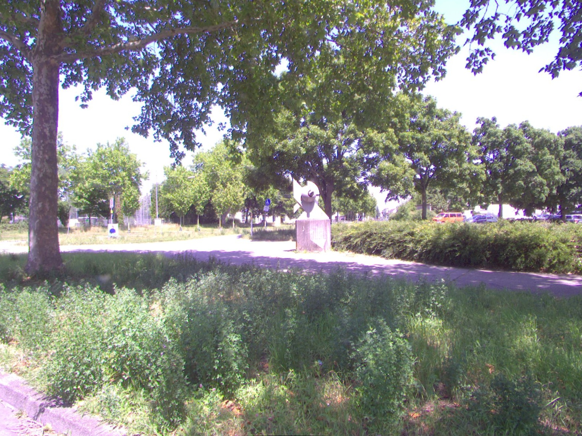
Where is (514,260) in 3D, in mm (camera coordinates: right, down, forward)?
(5969, 1099, 9655)

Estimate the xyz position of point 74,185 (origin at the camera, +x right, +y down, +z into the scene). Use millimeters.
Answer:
(-30129, -4409, 49223)

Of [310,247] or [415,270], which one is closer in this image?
[415,270]

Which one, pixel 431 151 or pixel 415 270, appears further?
pixel 431 151

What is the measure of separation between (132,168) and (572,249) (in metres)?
54.6

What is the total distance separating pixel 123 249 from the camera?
20008 millimetres

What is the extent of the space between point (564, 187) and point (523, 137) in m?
8.04

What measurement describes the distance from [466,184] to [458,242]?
1873cm

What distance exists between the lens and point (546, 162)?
29300mm

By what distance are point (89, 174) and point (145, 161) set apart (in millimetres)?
8581

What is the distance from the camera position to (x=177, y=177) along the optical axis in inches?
2442

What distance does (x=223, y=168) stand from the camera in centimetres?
6356

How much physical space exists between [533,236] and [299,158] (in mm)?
15554

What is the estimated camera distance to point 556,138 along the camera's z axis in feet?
99.8

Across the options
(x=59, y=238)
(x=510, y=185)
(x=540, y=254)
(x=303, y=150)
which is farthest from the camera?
(x=510, y=185)

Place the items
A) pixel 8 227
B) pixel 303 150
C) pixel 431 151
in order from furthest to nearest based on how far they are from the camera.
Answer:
1. pixel 8 227
2. pixel 431 151
3. pixel 303 150

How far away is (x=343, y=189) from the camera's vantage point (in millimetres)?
30850

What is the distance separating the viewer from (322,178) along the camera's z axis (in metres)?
31.1

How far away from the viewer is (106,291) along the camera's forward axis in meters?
6.67

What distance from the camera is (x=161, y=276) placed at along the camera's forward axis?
27.0 feet

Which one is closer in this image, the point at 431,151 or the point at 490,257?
the point at 490,257

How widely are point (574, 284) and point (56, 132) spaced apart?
39.9 ft

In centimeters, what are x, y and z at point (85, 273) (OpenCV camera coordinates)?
(-508, 131, 872)
